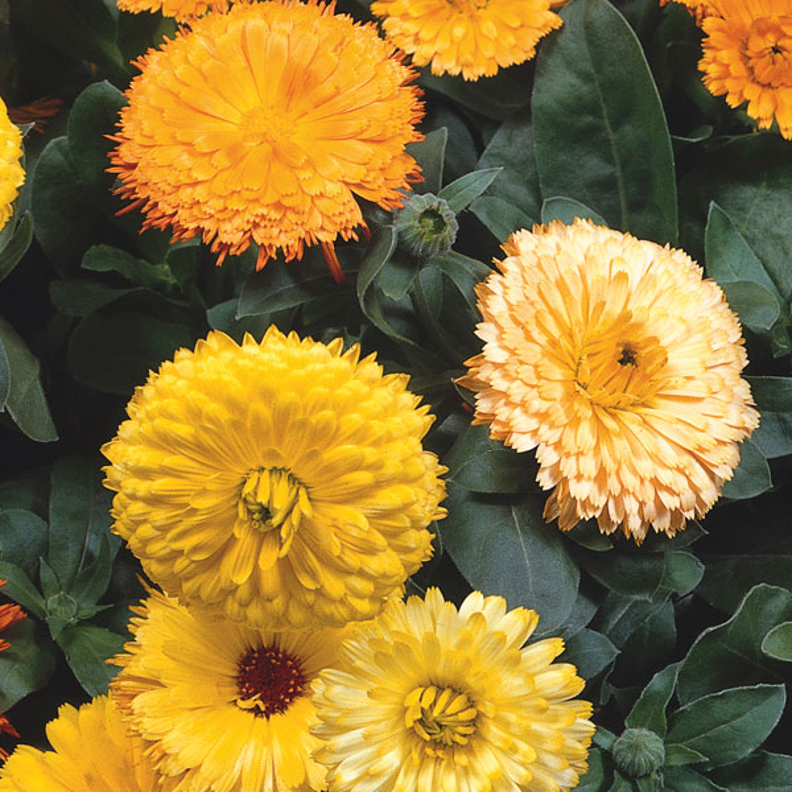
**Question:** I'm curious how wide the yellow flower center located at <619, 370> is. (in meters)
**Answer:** 0.018 m

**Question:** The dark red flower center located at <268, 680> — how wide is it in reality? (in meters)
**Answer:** 0.014 m

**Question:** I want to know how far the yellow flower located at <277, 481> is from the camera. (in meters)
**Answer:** 0.271 m

